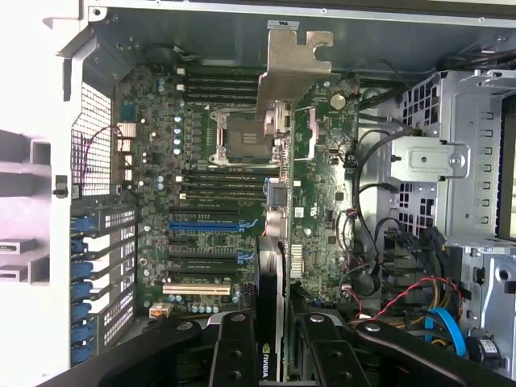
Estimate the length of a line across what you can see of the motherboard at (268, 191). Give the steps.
Actual span ≈ 28.6 cm
Edges: (131, 191), (351, 191)
Span in pixels = 351 − 131 = 220 px
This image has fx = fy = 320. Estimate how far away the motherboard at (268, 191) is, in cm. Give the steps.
Depth = focal length × actual span / span in pixels = 320 × 28.6 / 220 = 41.6 cm
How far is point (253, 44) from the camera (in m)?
0.342
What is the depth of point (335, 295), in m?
0.422
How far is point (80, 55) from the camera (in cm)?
27.3
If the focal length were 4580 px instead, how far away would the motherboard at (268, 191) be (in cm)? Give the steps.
Depth = focal length × actual span / span in pixels = 4580 × 28.6 / 220 = 595.4 cm
